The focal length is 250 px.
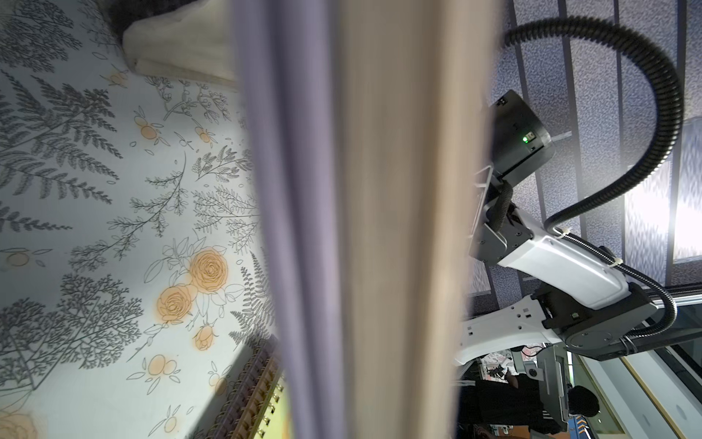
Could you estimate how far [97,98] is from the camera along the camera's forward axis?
7.71 inches

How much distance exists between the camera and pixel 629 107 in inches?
21.06

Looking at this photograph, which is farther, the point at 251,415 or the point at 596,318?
the point at 596,318

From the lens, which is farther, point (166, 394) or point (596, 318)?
point (596, 318)

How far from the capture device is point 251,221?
31.3cm

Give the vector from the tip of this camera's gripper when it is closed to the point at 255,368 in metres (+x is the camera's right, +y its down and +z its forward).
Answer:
(-0.103, 0.096, 0.160)

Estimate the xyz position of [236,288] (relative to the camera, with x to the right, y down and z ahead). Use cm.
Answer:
(-12.8, 7.1, 26.7)

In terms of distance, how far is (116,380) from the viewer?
16.5 cm

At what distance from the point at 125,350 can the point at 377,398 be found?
20.7 cm

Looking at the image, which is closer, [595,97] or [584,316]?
[584,316]

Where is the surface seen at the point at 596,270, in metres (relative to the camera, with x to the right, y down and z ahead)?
(0.296, 0.060, 0.301)

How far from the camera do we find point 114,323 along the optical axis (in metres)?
0.171

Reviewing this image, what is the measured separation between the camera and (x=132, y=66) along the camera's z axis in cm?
22.3

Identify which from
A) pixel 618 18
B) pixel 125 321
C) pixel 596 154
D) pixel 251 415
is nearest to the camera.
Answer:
pixel 125 321

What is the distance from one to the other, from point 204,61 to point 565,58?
0.688 metres

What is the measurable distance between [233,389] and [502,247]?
300 mm

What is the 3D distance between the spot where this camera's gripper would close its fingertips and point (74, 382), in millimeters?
182

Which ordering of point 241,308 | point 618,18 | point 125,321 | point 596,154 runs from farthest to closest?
point 596,154 → point 618,18 → point 241,308 → point 125,321

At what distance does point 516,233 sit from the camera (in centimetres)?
26.7

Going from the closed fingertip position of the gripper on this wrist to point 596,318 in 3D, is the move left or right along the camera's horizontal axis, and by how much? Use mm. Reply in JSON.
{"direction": "right", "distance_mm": 337}

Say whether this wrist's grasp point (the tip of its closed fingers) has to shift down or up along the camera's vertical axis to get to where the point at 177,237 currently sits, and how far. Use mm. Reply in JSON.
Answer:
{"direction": "up", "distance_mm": 33}

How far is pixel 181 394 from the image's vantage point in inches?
7.72

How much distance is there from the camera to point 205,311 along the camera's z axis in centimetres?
23.0

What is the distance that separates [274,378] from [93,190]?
0.213 meters

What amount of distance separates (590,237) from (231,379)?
87.6 centimetres

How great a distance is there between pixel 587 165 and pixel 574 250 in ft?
1.494

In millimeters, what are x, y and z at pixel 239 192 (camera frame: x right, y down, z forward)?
(-142, -29, 305)
